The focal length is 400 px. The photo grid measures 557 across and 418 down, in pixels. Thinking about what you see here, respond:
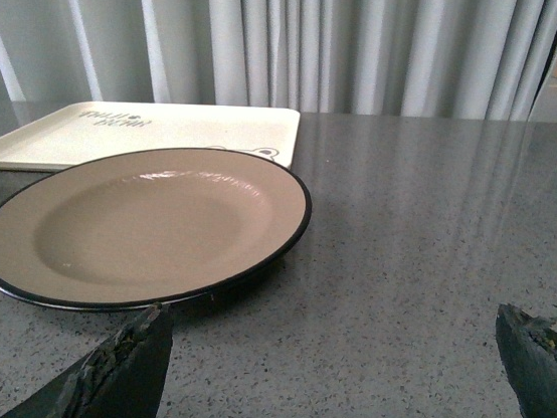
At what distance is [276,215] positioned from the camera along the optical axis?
0.960 ft

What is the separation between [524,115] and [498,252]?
468 mm

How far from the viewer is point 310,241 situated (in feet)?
1.12

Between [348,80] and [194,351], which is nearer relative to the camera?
[194,351]

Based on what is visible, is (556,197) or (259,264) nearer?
(259,264)

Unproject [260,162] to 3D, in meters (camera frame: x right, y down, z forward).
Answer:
(-0.015, -0.041, 0.359)

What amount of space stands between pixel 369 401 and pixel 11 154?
1.767ft

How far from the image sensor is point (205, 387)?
21.1cm

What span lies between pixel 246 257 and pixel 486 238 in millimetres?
226

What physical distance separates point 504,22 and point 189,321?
63.6 cm

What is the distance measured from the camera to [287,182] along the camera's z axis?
32.7 cm

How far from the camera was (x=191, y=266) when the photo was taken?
273 millimetres

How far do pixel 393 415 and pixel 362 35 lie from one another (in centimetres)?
61.5

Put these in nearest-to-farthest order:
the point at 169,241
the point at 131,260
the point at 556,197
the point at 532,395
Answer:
1. the point at 532,395
2. the point at 131,260
3. the point at 169,241
4. the point at 556,197

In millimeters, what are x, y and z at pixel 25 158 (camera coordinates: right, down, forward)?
(-321, -64, 519)

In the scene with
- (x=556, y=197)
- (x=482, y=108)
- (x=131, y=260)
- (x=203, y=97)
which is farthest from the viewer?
(x=203, y=97)

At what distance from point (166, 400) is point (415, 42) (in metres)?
0.66

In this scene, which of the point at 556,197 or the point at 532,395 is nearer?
the point at 532,395

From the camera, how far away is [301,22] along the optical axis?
0.65 m

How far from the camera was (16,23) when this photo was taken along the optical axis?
710 mm

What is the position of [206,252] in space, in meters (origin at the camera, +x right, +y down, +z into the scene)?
(-0.051, 0.031, 0.287)

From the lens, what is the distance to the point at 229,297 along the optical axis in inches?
10.79

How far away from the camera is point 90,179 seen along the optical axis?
34.9 centimetres
